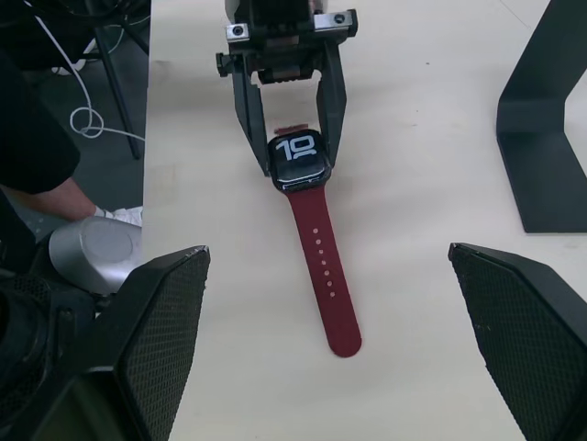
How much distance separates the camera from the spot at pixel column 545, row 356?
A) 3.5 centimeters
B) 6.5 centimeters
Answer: B
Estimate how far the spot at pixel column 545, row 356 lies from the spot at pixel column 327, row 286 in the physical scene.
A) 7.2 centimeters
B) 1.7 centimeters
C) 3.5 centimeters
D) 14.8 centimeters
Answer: D
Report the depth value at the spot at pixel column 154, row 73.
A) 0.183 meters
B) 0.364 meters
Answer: B
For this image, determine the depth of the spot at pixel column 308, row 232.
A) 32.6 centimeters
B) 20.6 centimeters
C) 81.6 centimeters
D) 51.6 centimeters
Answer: B
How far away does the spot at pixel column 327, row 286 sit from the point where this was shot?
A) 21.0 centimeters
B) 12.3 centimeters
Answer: A
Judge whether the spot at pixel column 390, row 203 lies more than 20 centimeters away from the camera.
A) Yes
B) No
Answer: A
